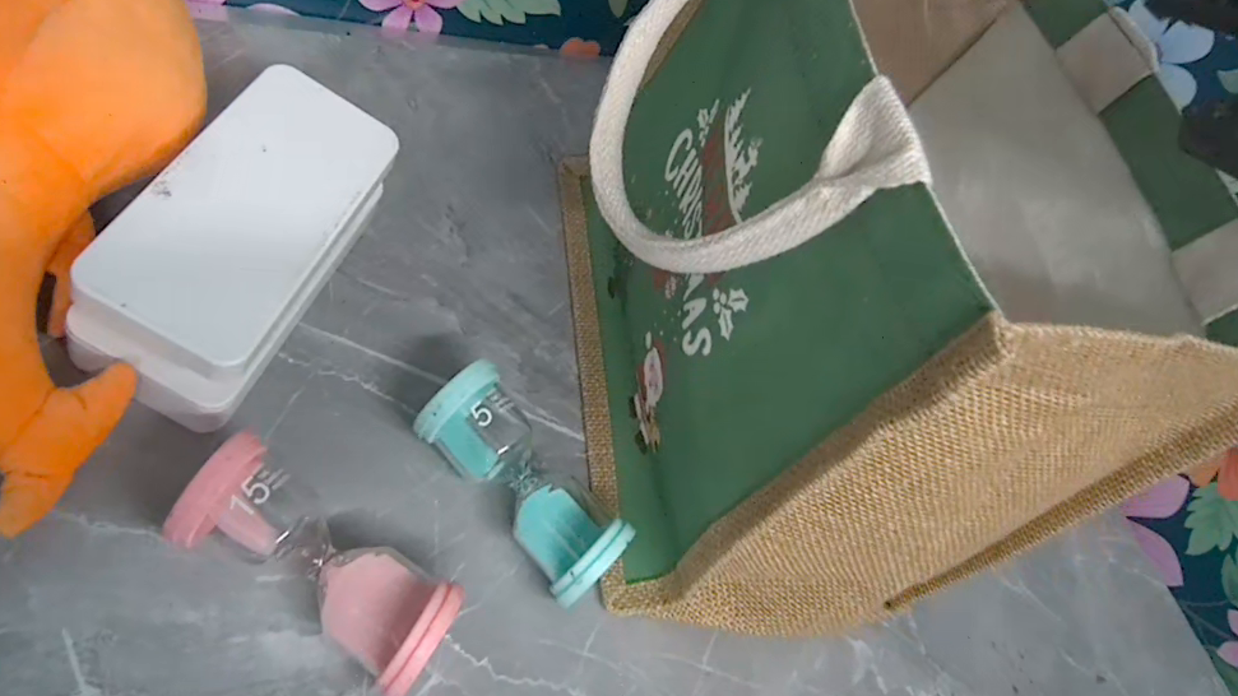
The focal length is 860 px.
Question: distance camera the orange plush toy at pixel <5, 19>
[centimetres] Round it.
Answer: It's roughly 29 cm from the lens.

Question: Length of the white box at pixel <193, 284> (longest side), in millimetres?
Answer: Around 137 mm long.

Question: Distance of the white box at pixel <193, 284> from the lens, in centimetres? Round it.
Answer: Estimated at 32 cm.

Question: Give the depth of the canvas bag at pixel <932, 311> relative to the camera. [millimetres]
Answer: Roughly 251 mm from the viewpoint.

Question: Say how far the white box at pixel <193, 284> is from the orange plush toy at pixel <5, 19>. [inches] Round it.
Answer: roughly 4 in

